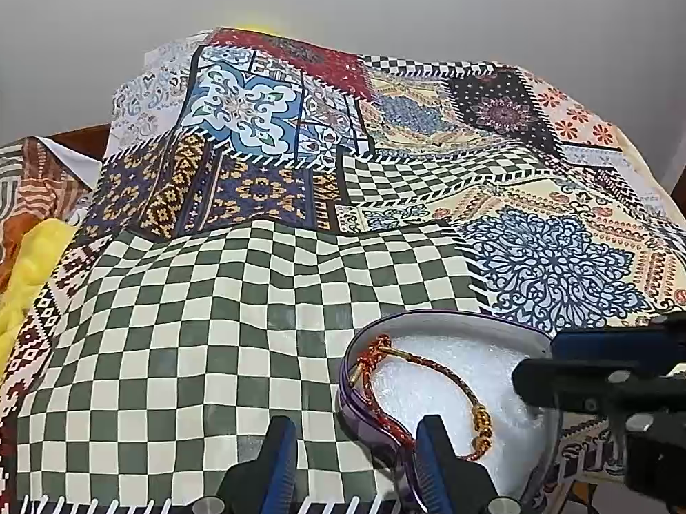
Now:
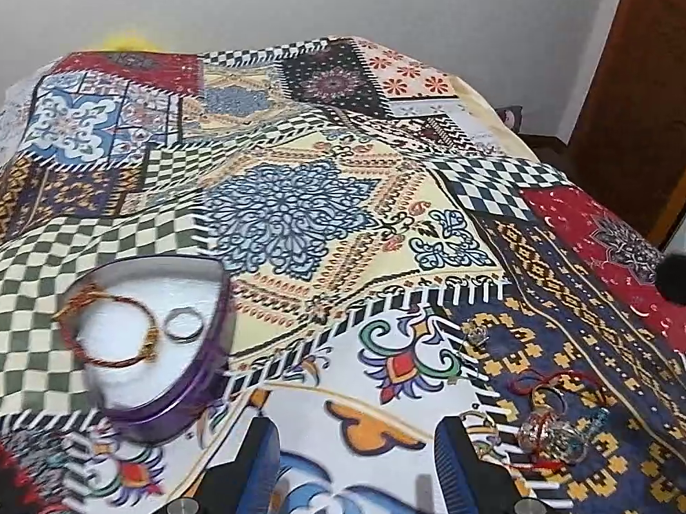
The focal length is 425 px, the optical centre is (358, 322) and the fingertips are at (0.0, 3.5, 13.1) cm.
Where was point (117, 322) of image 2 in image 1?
[419, 391]
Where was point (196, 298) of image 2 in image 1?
[506, 371]
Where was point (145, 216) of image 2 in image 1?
[389, 243]
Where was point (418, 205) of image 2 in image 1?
[680, 293]
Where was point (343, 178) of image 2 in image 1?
[597, 243]
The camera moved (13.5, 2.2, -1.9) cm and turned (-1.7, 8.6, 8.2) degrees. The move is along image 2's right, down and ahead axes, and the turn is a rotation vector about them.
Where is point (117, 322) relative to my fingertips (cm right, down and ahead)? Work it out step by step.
Same point in image 1: (419, 391)
Lens distortion: too large to triangulate
Depth ~ 20.2 cm
Right of the camera ~ -12.9 cm
Down from the camera ~ 0.0 cm
Offset = (right, down, depth) - fingertips = (-12.9, 0.0, 20.2) - (0.0, 3.5, 13.1) = (-12.9, -3.5, 7.1) cm
Would closing now pinch that exact spot? no
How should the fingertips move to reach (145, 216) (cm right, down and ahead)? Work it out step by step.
Same point in image 1: (389, 243)
Lens distortion: too large to triangulate
Depth ~ 28.9 cm
Right of the camera ~ -16.3 cm
Down from the camera ~ -8.1 cm
Offset = (right, down, depth) - fingertips = (-16.3, -8.1, 28.9) - (0.0, 3.5, 13.1) = (-16.3, -11.6, 15.8) cm
Would closing now pinch that exact spot? no
